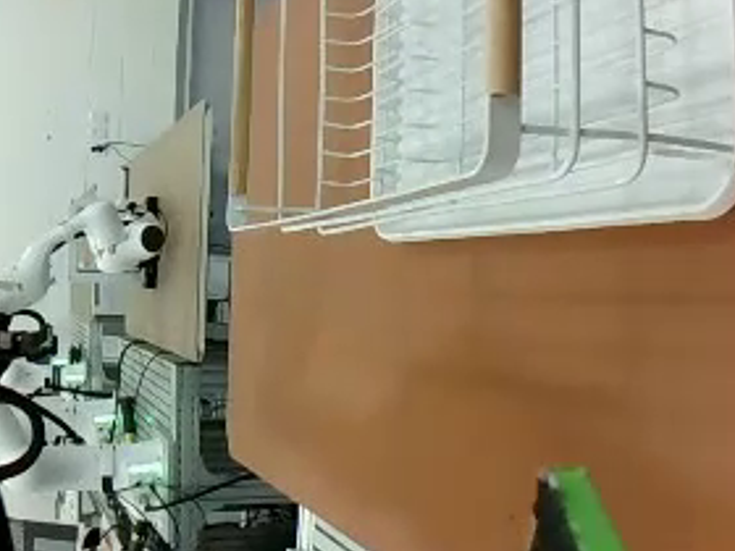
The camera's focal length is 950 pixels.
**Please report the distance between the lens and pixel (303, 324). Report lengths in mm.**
That's 1111 mm.

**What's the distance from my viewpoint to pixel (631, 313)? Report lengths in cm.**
About 53.2 cm.

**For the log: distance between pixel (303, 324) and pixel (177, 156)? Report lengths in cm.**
114.2 cm or so.

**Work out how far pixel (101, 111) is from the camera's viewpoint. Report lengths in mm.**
Maybe 3878 mm.

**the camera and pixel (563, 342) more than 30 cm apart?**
Yes

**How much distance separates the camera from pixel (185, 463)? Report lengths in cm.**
198.4 cm from the camera.

